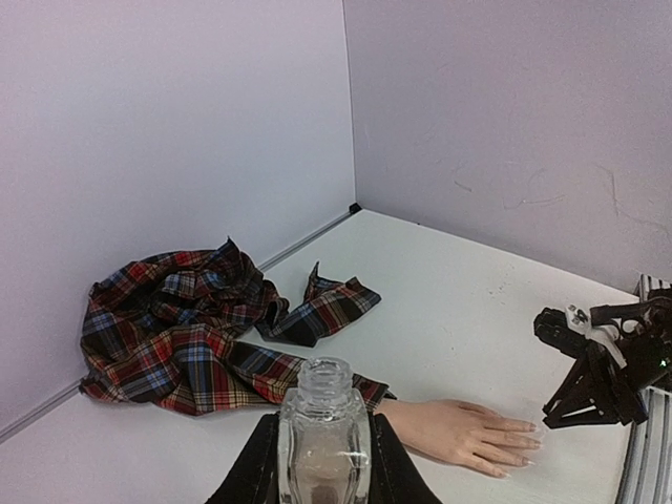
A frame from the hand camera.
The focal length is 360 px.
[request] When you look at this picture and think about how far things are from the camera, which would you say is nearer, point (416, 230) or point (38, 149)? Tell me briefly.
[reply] Should be point (38, 149).
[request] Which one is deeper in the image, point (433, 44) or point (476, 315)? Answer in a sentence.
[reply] I'd go with point (433, 44).
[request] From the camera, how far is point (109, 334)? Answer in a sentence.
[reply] It's about 462 mm away.
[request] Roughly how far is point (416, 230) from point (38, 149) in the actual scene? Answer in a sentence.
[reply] That's roughly 763 mm.
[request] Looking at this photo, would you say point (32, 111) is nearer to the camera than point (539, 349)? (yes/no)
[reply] Yes.
